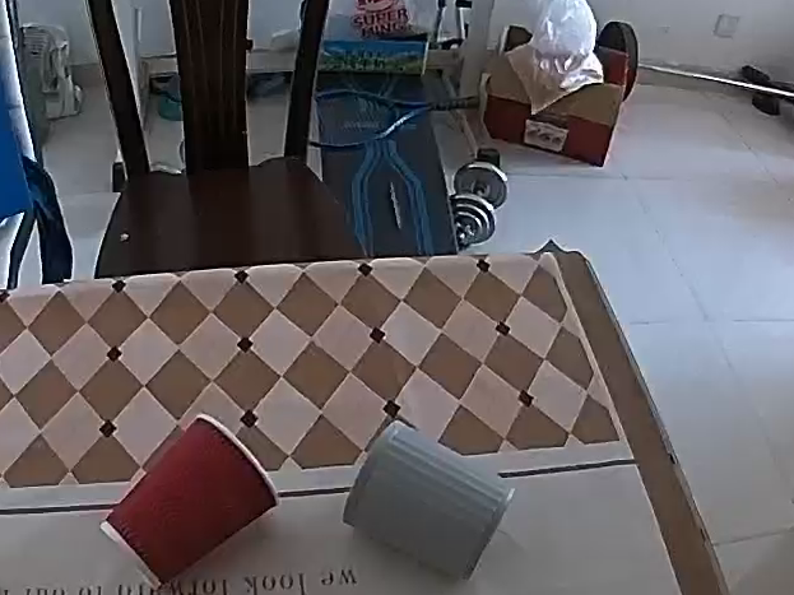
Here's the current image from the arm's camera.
When the red cup seen at <205, 486> is moved to the grey cup seen at <425, 503>, does it go right or left in the photo?
right
Is the grey cup seen at <425, 503> less broad than 6.2 centimetres?
no
Would the red cup seen at <205, 486> turn out narrow enough for fingers spreading to 4 centimetres?
no
